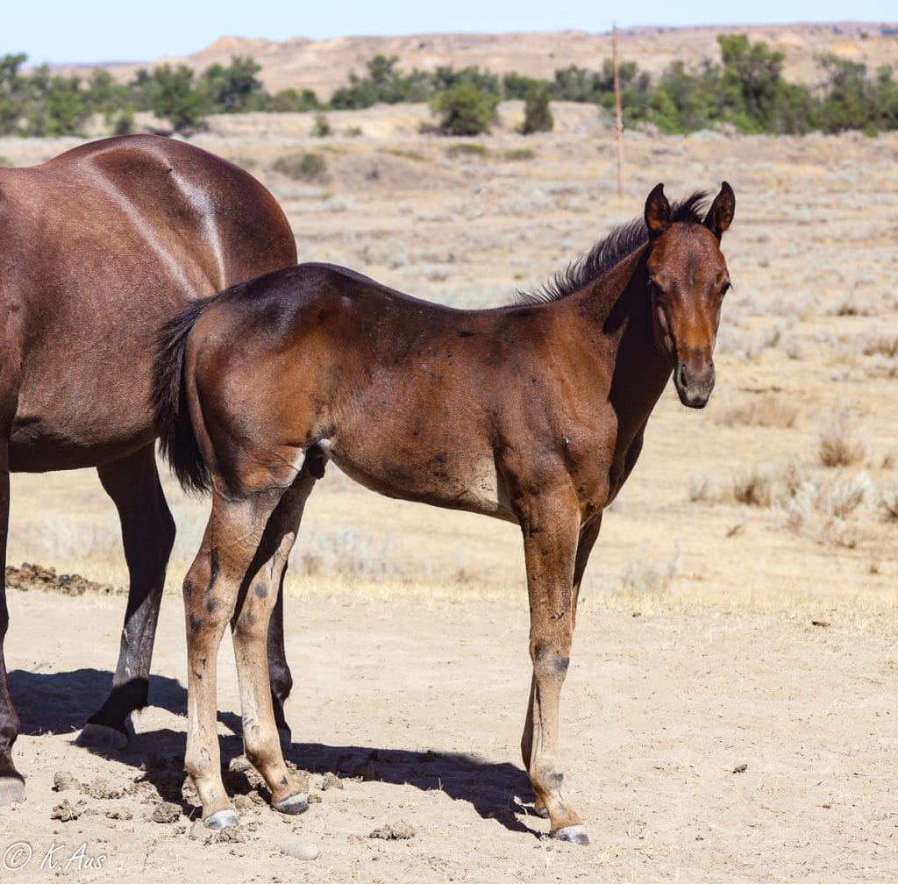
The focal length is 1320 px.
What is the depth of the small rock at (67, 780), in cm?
563.7
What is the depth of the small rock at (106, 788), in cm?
555.9
